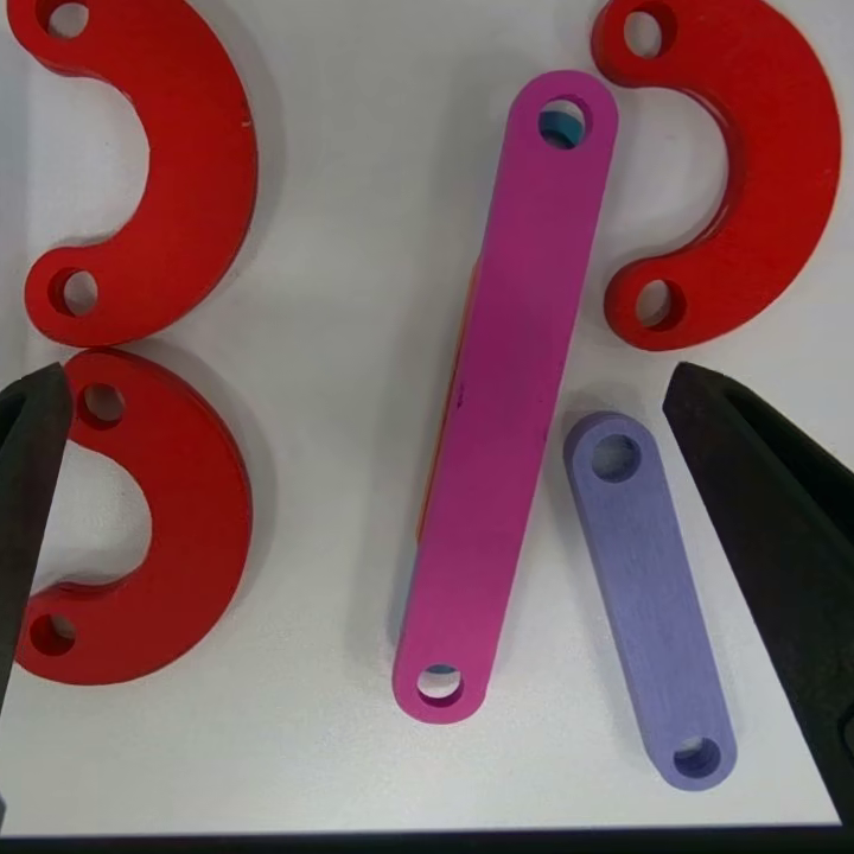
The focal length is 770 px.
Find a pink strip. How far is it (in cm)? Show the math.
Pixel: (548, 182)
Edges: (432, 721), (574, 71)
Span in the image = √((574 − 432)² + (721 − 71)²) = 665 px
Real span ≈ 13.2 cm
Depth = focal length × real span / span in the image = 770 × 13.2 / 665 = 15.3 cm
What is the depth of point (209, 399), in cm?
16.0
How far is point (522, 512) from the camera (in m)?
0.15
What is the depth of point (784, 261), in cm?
14.7
